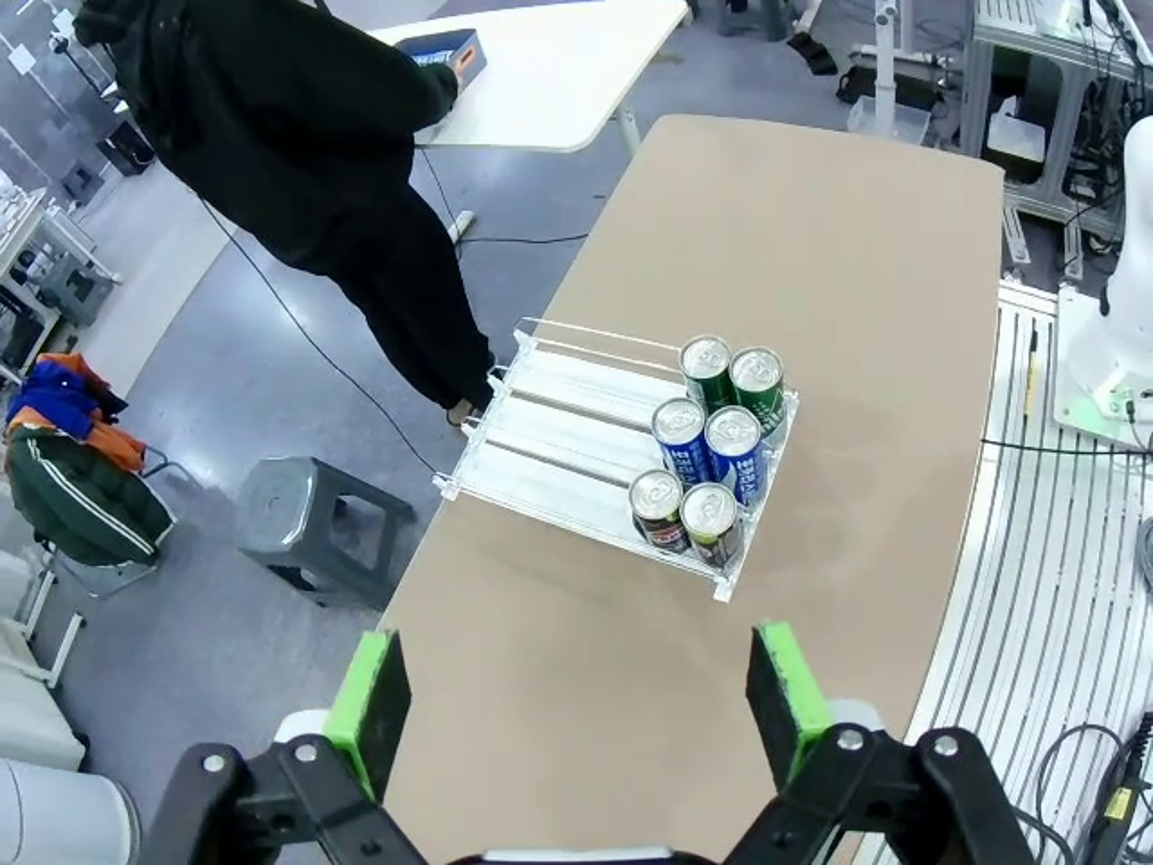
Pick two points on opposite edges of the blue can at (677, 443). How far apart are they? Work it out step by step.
Real size ≈ 4.0 cm
Edges: (662, 445), (704, 440)
Apparent size = sqrt((704 - 662)^2 + (445 - 440)^2) = 42 px
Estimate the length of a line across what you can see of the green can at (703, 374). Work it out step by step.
Real size ≈ 4.4 cm
Edges: (684, 377), (729, 371)
Apparent size = sqrt((729 - 684)^2 + (377 - 371)^2) = 45 px
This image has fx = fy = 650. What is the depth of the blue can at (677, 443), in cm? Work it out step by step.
Depth = focal length * real size / apparent size = 650 * 4.0 / 42 = 61.9 cm
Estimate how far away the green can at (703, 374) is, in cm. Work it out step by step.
Depth = focal length * real size / apparent size = 650 * 4.4 / 45 = 63.6 cm
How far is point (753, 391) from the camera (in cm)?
59.5
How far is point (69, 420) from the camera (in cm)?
164.5
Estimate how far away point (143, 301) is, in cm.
313.3
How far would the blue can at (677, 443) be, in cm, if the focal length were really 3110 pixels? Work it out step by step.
Depth = focal length * real size / apparent size = 3110 * 4.0 / 42 = 296.2 cm
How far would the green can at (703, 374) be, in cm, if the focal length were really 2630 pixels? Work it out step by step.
Depth = focal length * real size / apparent size = 2630 * 4.4 / 45 = 257.2 cm
